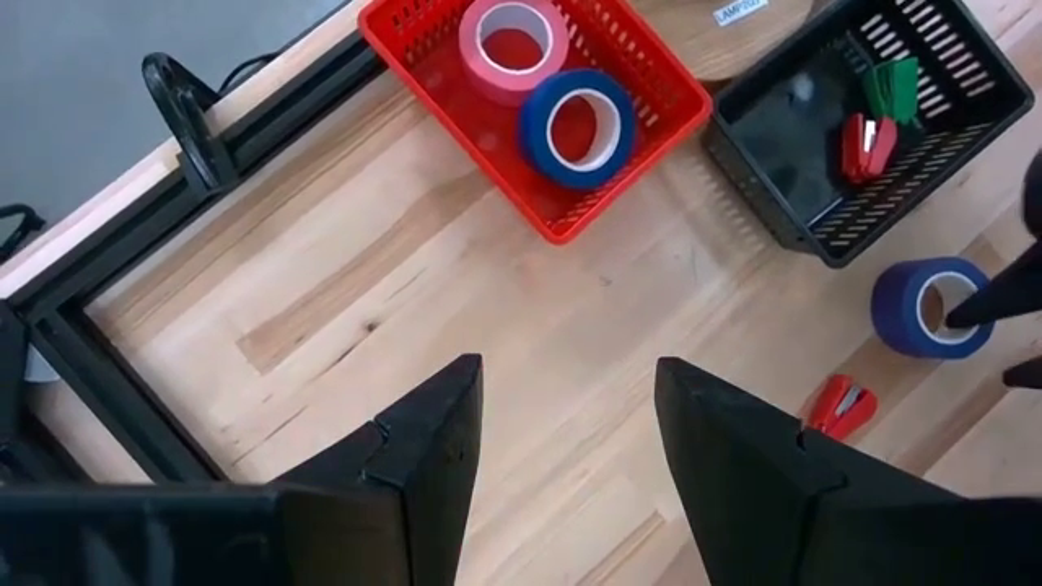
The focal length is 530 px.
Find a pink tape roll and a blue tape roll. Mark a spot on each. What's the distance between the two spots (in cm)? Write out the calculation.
Pink tape roll: pixel (515, 82), depth ≈ 29.4 cm
Blue tape roll: pixel (583, 173), depth ≈ 29.1 cm
Offset in the image plane ≈ 6.4 cm
Depth offset = 29.4 - 29.1 = 0.3 cm
Distance = √(offset in the image plane² + depth offset²) = √(6.4² + 0.3²) = 6.4 cm
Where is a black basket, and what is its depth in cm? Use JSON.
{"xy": [772, 135], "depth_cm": 32.9}
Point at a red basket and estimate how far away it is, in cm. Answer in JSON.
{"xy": [411, 26], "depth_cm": 28.6}
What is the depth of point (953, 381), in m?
0.334
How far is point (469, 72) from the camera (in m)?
0.301
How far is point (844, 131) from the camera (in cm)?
33.0
